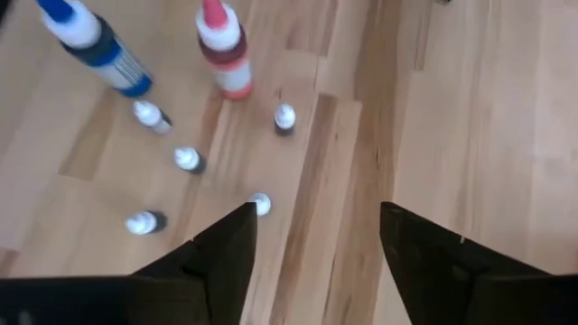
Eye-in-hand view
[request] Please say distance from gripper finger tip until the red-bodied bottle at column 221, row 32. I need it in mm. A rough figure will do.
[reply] 143 millimetres
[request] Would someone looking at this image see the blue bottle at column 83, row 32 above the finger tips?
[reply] yes
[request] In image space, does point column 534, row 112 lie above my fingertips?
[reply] yes
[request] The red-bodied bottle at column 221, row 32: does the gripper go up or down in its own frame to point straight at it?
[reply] up
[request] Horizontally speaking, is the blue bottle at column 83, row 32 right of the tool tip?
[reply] no
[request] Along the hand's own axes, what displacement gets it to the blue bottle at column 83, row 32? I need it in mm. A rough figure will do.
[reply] 149 millimetres left; 70 millimetres up; 112 millimetres forward
